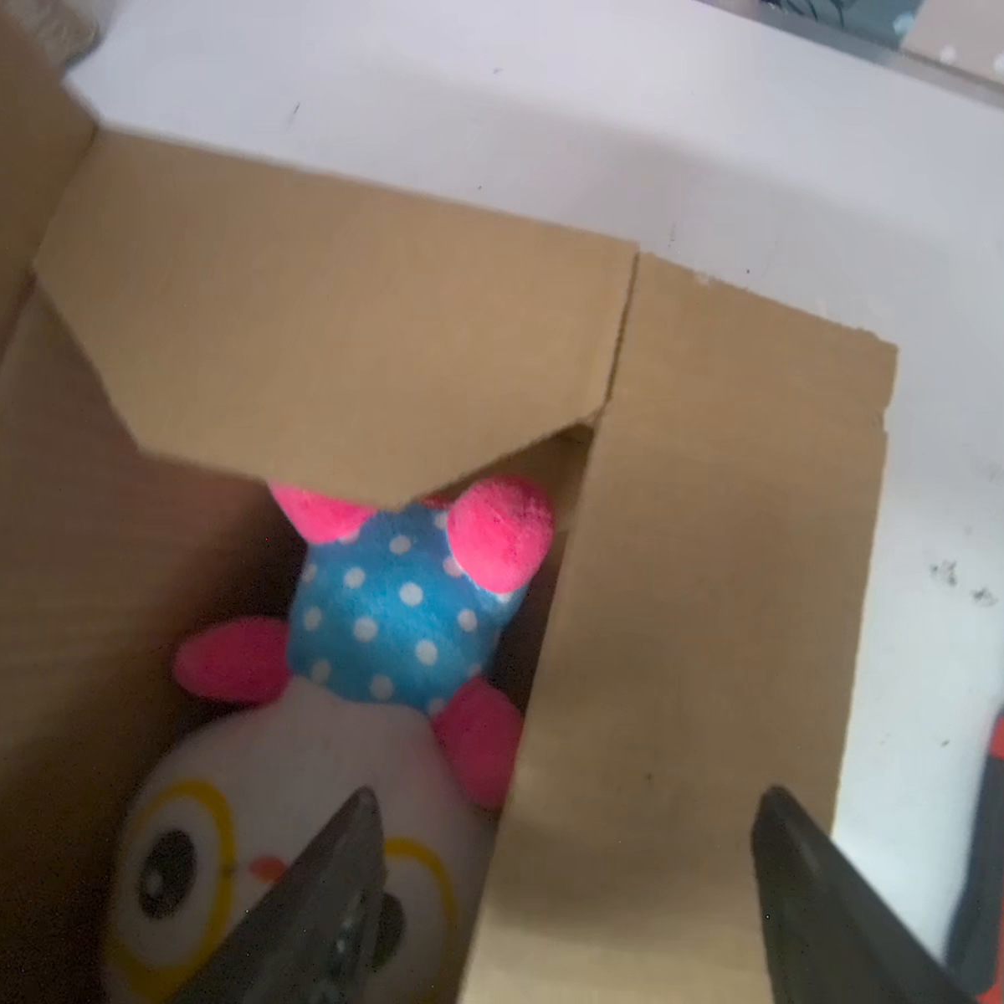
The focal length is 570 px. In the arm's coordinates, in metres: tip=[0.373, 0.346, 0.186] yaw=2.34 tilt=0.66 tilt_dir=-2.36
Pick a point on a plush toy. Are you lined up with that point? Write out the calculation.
Plush toy: pixel (392, 609)
Spot straight below the gripper: (566, 792)
Gap right in the picture ≈ -0.061 m
Gap up in the picture ≈ 0.032 m
Picture right, in the arm's axes = (cos(yaw), sin(yaw)) = (cos(2.34), sin(2.34)) = (-0.696, 0.718)
Picture up, in the arm's axes = (-sin(yaw), cos(yaw)) = (-0.718, -0.696)
Move = gap right × picture right + gap up × picture up = -0.061 × (-0.696, 0.718) + 0.032 × (-0.718, -0.696) = (0.019, -0.066) m
Target = tip + move = (0.373, 0.346) + (0.019, -0.066) = (0.392, 0.280) m
Length of the move = √(0.019² + (-0.066)²) = 0.069 m
Lined up (within 0.02 m)? 0.069 ≥ 0.02, so no
